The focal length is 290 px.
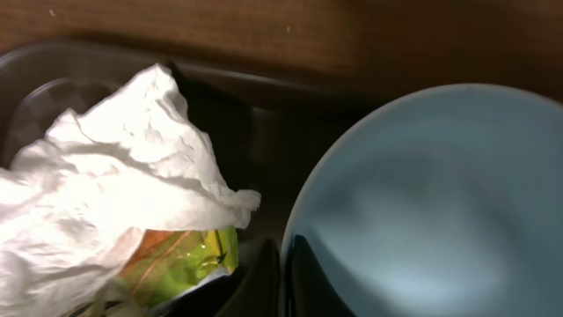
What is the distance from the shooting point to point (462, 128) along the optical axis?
0.337ft

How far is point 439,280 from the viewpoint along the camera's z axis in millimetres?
112

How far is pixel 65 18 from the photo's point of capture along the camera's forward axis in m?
0.143

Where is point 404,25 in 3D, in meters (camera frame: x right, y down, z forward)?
(0.062, -0.065, 0.140)

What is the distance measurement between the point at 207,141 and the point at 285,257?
0.154 ft

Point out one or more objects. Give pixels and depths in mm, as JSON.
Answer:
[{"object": "snack wrapper", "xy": [180, 256], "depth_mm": 114}, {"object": "crumpled napkin", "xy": [115, 186], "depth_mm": 105}, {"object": "dark blue bowl", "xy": [422, 202], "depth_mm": 111}]

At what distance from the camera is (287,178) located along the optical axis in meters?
0.135

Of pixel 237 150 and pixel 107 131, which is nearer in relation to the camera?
pixel 107 131

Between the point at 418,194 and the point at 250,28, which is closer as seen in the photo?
the point at 418,194

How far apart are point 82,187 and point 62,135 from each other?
25 millimetres

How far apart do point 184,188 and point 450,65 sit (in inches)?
5.34

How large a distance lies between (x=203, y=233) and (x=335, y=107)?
78 millimetres

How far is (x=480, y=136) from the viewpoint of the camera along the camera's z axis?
103 millimetres

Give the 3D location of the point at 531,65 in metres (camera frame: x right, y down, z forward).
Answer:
(0.123, -0.045, 0.138)

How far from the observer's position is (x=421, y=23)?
0.459 ft

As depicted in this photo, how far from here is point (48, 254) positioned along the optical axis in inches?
4.25

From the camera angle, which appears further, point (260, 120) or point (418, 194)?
point (260, 120)

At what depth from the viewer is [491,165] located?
10.7 centimetres
